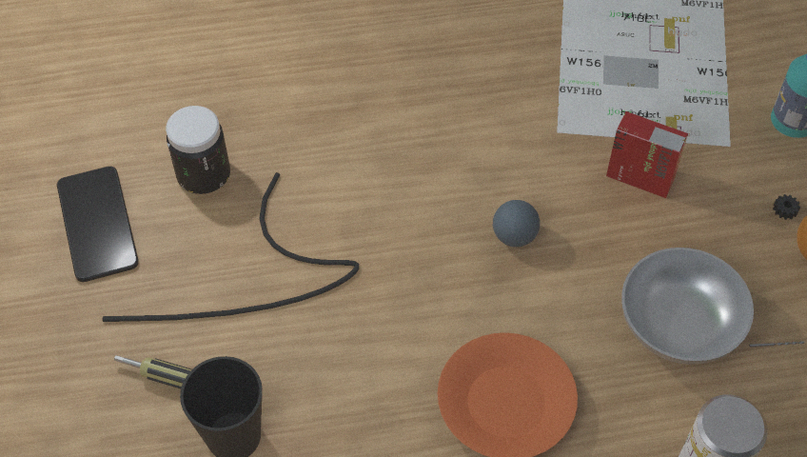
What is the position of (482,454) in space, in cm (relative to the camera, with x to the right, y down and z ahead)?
(8.1, 23.0, 125.5)

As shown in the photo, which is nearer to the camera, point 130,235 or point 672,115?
point 130,235

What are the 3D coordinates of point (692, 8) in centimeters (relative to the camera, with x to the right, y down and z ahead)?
(38.0, -29.0, 162.4)

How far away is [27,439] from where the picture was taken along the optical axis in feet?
4.23

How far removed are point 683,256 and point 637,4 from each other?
416 millimetres

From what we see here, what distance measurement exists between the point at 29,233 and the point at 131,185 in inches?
5.14

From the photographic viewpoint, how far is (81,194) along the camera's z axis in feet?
4.76

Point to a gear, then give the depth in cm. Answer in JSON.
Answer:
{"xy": [785, 203], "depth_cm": 144.4}

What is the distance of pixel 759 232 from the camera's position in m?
1.43

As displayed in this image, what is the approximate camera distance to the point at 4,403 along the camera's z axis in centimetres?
131.2

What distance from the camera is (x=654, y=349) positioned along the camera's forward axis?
129.7 cm

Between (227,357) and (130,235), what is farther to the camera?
(130,235)

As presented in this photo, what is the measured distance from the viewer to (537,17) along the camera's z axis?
63.60 inches

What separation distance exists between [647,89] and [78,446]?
80.3cm

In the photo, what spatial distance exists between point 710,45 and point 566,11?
190mm

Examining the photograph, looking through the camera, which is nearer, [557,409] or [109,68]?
[557,409]

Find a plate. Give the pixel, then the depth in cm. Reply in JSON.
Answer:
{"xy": [507, 395], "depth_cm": 131.1}

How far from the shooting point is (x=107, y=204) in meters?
1.44

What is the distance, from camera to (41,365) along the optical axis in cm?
133.7
